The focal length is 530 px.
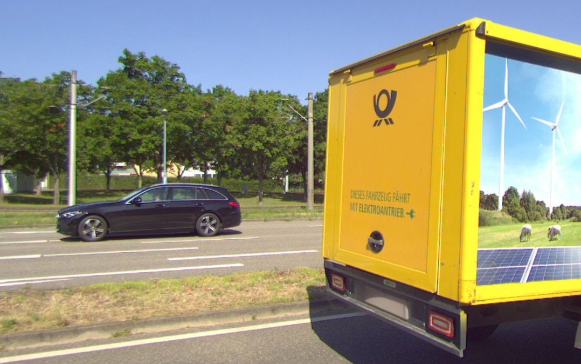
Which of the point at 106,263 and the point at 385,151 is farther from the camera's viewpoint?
the point at 106,263

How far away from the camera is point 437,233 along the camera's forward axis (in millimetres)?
2676

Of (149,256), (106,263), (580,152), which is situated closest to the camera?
(580,152)

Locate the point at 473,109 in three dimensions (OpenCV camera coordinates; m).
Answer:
(1.00, -0.38, 2.78)

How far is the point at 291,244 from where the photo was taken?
7.68 ft

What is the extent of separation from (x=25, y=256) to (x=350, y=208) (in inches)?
386

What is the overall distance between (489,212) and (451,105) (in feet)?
2.02

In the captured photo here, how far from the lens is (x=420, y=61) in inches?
103

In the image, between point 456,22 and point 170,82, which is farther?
point 170,82

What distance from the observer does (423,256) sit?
2.67 meters

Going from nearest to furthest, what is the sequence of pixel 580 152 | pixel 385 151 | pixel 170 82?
pixel 385 151 < pixel 580 152 < pixel 170 82

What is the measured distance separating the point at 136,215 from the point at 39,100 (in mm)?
28676

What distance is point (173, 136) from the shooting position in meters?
39.2

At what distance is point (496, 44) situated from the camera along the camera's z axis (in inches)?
108

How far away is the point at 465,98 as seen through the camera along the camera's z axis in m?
2.75

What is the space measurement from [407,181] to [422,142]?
8.3 inches

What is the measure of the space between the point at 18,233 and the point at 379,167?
50.5ft

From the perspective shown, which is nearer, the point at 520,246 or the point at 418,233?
the point at 418,233

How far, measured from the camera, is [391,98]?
2.57 metres

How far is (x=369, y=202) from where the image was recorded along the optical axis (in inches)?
100

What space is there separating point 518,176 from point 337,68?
4.18ft

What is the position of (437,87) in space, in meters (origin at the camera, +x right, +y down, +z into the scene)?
(0.76, -0.47, 2.66)

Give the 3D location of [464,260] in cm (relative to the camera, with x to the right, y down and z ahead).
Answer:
(94, 41, 276)
